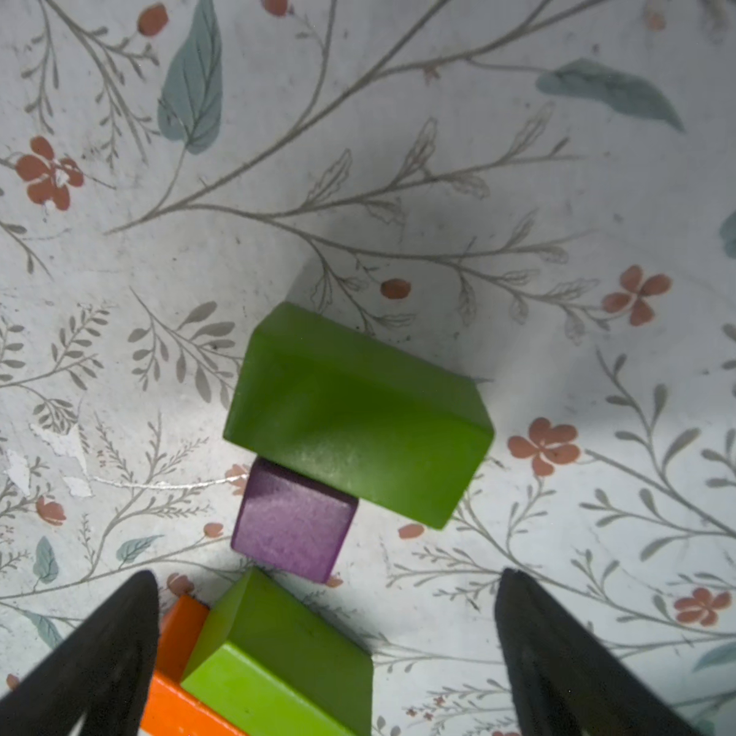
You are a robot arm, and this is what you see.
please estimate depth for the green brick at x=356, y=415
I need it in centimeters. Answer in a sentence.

The distance from the camera to the green brick at x=356, y=415 is 9.7 centimetres.

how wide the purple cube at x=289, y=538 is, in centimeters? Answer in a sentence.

A gripper closing on the purple cube at x=289, y=538 needs an opening of about 2.9 centimetres.

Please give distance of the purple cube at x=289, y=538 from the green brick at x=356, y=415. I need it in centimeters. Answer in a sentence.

The distance from the purple cube at x=289, y=538 to the green brick at x=356, y=415 is 4.0 centimetres.

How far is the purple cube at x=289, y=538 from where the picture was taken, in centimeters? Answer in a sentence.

Relative to the camera, the purple cube at x=289, y=538 sits at a depth of 11.2 centimetres.

